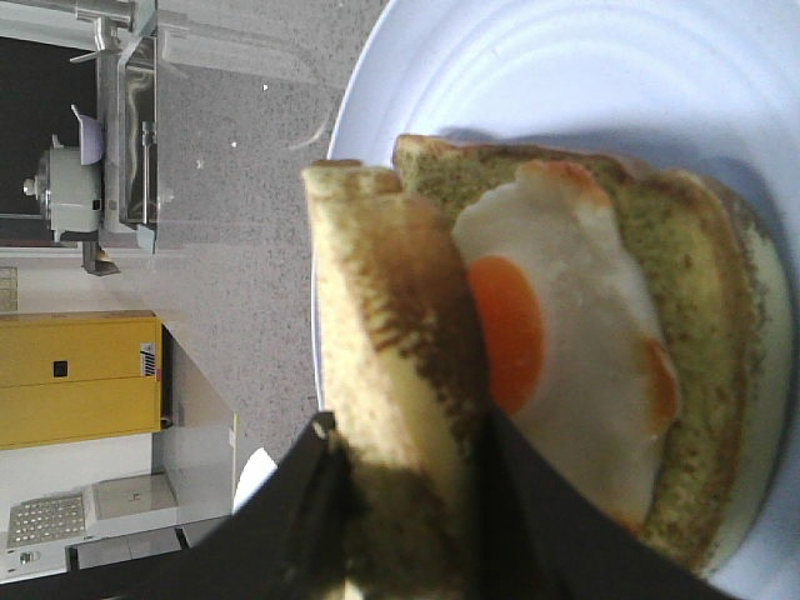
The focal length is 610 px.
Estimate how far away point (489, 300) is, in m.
0.141
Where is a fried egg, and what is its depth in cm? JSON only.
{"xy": [563, 339], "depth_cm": 13.0}
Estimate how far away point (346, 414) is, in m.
0.097
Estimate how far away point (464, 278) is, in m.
0.100
